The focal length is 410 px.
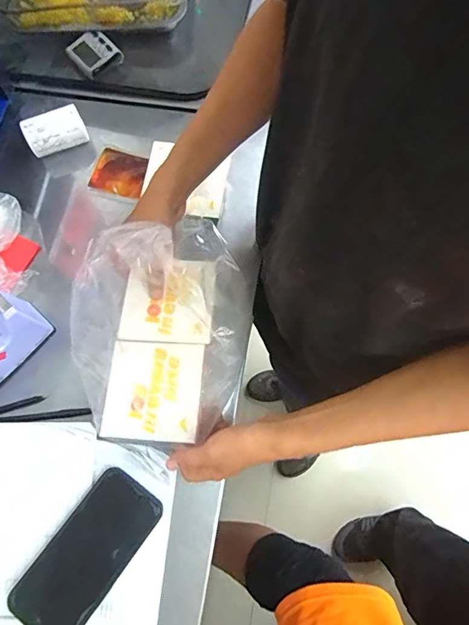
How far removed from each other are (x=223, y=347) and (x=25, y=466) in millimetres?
266

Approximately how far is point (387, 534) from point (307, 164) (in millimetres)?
1087

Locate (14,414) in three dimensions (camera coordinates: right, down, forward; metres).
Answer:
(-0.274, 0.127, 0.510)

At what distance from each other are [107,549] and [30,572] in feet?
0.26

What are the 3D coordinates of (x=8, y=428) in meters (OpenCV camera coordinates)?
(-0.265, 0.136, 0.481)

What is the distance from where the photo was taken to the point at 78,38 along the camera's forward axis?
2.156 feet

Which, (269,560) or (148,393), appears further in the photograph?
(269,560)

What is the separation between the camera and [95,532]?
43.7 cm

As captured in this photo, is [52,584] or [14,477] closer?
[52,584]

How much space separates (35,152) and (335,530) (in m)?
1.20

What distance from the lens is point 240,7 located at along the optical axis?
0.72 meters

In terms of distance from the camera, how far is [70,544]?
1.416 feet

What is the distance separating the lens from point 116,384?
1.510ft

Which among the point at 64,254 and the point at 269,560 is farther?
the point at 64,254

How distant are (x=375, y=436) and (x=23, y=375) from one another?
1.407 feet

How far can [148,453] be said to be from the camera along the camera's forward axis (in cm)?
46.3

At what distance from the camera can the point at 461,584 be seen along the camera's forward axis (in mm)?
696

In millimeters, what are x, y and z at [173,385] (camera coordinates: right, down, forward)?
(-68, 82, 457)

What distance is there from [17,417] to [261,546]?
16.34 inches

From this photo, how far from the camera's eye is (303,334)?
1.380ft

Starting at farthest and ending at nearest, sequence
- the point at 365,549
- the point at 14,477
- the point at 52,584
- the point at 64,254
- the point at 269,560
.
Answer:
1. the point at 365,549
2. the point at 64,254
3. the point at 269,560
4. the point at 14,477
5. the point at 52,584

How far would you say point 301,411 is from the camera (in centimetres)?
39.1

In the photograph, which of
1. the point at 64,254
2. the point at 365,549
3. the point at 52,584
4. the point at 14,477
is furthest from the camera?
the point at 365,549
